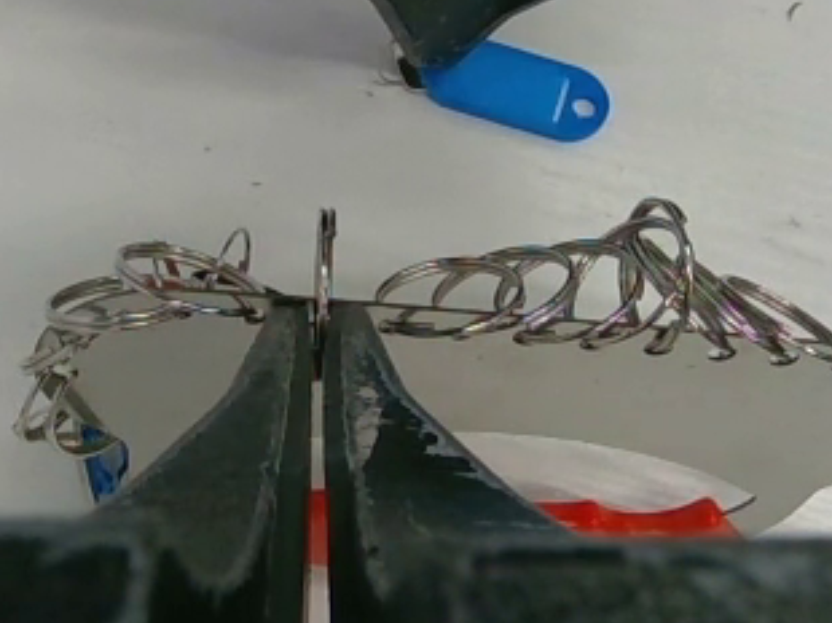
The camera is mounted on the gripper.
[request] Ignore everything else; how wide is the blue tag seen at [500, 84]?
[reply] 1.9 cm
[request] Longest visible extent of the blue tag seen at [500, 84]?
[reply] 4.2 cm
